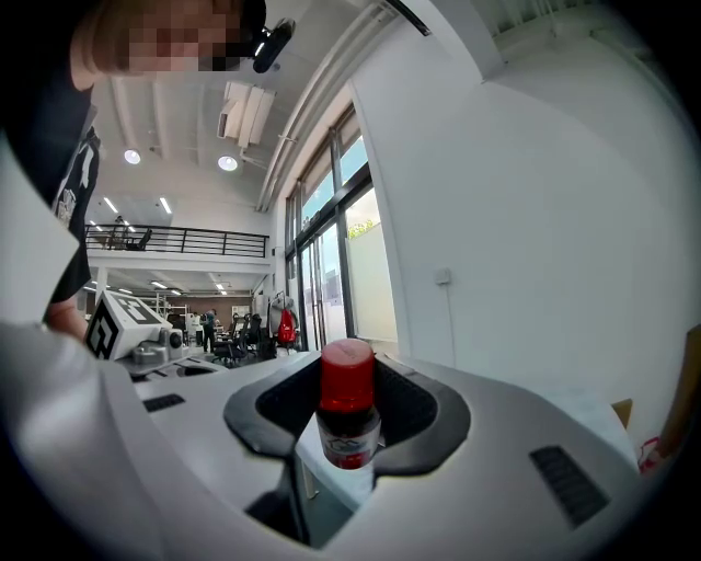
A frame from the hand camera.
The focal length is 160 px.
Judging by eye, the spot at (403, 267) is 110 cm from the camera.
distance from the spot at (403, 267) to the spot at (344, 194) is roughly 157 cm
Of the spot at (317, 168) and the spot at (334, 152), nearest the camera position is the spot at (334, 152).
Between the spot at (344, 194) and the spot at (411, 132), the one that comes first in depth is the spot at (411, 132).
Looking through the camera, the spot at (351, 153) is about 235 cm away.
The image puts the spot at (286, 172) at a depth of 399 cm.
